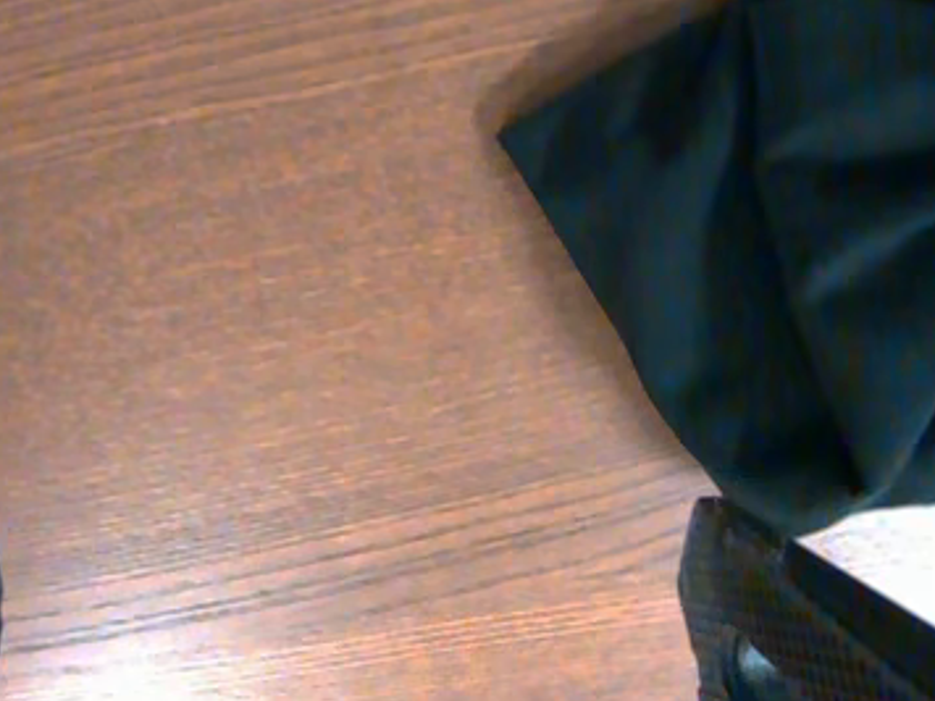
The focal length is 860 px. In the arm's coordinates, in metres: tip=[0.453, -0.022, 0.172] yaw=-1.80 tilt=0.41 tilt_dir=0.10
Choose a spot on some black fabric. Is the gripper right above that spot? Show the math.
Black fabric: pixel (860, 182)
Where the gripper would land: (420, 315)
Error right in the image: about 0.116 m
Error up in the image: about 0.044 m
Image right, in the arm's axes = (cos(yaw), sin(yaw)) = (cos(-1.80), sin(-1.80)) = (-0.227, -0.974)
Image up, in the arm's axes = (-sin(yaw), cos(yaw)) = (0.974, -0.227)
Move = error right * image right + error up * image up = 0.116 * (-0.227, -0.974) + 0.044 * (0.974, -0.227) = (0.017, -0.123) m
New position = tip + move = (0.453, -0.022) + (0.017, -0.123) = (0.470, -0.145) m
Distance to move = sqrt(0.017^2 + (-0.123)^2) = 0.124 m
Lined up (within 0.02 m)? 0.124 >= 0.02, so no
